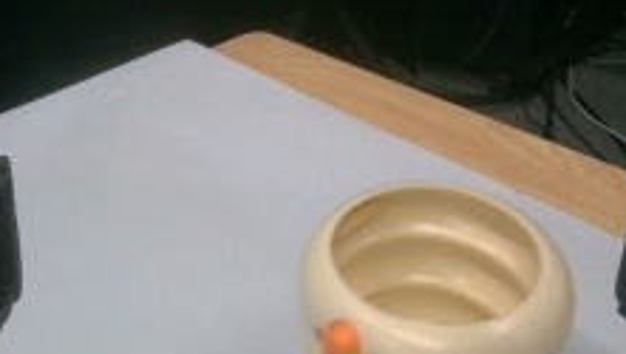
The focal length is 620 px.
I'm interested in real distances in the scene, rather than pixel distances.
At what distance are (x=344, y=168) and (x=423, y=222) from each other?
174mm

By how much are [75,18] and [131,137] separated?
1.681ft

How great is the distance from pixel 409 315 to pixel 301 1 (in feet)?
3.994

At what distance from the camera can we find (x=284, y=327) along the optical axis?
34.1 cm

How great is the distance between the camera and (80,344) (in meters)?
0.334

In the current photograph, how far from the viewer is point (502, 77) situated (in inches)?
64.44

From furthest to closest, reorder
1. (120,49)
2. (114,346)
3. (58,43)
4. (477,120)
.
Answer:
(120,49) > (58,43) > (477,120) > (114,346)

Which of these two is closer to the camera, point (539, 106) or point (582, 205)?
point (582, 205)

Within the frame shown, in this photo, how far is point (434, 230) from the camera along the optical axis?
0.287m

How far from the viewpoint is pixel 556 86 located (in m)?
1.818

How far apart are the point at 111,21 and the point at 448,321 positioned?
2.793 ft

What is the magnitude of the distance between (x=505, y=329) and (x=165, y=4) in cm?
98.6

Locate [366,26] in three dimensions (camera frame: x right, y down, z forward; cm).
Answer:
(14.6, -41.8, 171.3)

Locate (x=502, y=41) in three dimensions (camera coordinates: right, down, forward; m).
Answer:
(0.470, -0.341, 1.572)

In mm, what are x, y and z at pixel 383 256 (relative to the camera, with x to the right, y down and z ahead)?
(32, 36, 293)

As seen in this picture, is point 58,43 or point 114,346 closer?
point 114,346

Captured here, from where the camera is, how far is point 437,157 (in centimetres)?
46.5

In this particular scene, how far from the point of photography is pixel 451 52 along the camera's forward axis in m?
1.655

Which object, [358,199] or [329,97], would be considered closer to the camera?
[358,199]

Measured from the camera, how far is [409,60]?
5.641 ft

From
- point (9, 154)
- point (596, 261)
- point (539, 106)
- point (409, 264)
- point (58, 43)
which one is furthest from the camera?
point (539, 106)

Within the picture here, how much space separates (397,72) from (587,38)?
2.076 ft

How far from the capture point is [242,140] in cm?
49.2
